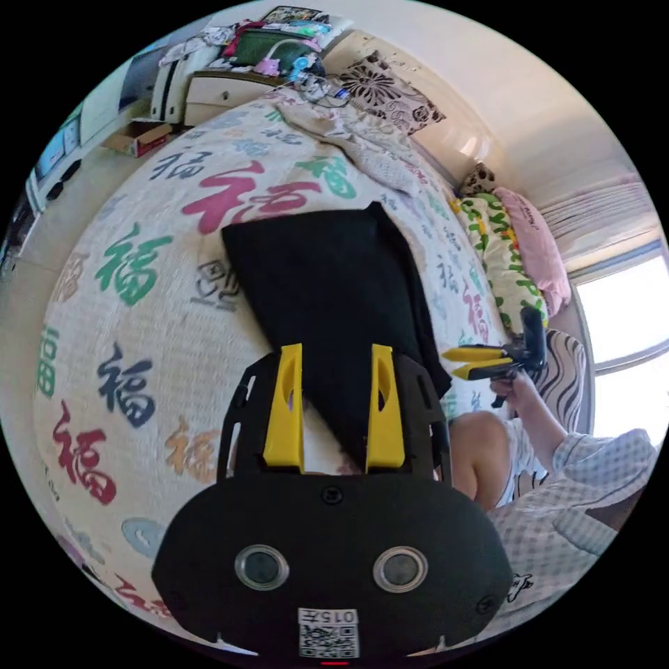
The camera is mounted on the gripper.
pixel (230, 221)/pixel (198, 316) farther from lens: pixel (230, 221)
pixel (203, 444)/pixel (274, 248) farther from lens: pixel (274, 248)
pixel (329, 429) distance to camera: 23.2 centimetres
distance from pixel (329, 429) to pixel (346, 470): 6.4 centimetres
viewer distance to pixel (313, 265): 25.5 centimetres
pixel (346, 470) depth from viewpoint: 22.6 centimetres
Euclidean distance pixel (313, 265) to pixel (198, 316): 16.0 centimetres
